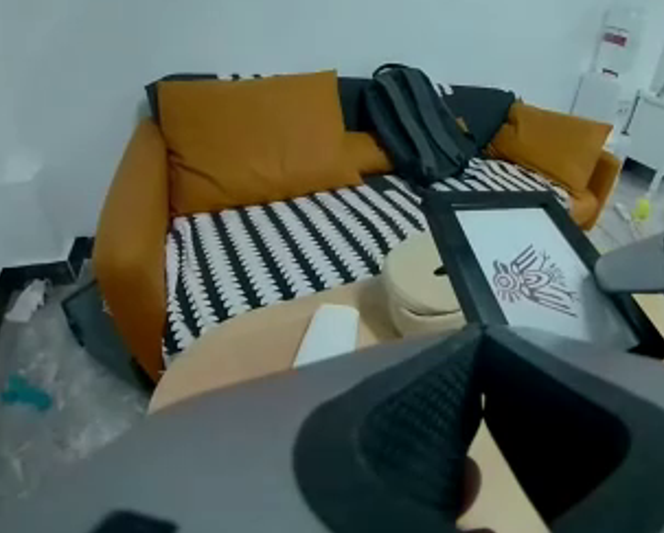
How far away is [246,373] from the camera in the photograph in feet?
1.634

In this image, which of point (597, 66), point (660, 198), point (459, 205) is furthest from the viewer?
point (660, 198)

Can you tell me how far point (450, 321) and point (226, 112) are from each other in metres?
0.767

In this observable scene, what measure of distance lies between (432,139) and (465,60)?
19.31 inches

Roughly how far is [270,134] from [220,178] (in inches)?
6.86

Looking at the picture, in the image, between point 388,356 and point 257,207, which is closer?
point 388,356

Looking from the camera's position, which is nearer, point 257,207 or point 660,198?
point 257,207

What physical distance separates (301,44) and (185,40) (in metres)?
0.358

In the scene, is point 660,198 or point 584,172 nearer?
point 584,172

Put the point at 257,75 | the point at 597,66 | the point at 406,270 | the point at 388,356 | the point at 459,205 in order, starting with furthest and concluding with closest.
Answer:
the point at 597,66 > the point at 257,75 > the point at 406,270 > the point at 459,205 > the point at 388,356

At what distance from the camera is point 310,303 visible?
58.9 centimetres

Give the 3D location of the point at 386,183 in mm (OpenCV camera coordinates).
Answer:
(164, -259, 1032)

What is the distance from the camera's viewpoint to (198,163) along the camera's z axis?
85.5 cm

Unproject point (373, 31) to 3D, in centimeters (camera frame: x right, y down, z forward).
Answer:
(8.8, -80.6, 98.3)

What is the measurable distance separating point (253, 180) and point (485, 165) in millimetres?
855

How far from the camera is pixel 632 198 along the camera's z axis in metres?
1.752

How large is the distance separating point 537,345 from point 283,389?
69 millimetres

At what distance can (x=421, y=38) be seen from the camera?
1.033m

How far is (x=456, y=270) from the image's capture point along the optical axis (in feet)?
0.560

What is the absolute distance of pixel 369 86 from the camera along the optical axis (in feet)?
3.349

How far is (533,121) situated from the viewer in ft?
3.766

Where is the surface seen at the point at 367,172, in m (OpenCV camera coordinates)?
(0.102, -0.298, 1.055)

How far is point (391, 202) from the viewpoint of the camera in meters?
0.946
